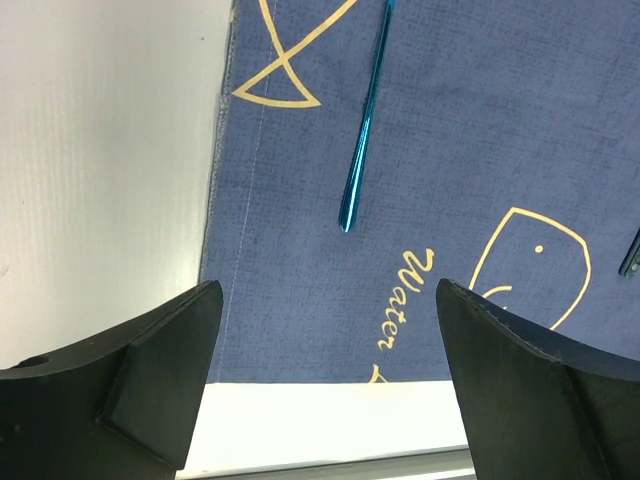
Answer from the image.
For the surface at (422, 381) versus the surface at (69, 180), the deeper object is the surface at (422, 381).
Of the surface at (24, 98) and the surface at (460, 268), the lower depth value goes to the surface at (24, 98).
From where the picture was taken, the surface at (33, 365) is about 7.2 cm away.
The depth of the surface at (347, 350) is 29.6 cm.
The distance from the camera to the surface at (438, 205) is 27.7 cm.
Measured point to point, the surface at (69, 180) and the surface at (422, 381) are 29.3 cm apart.
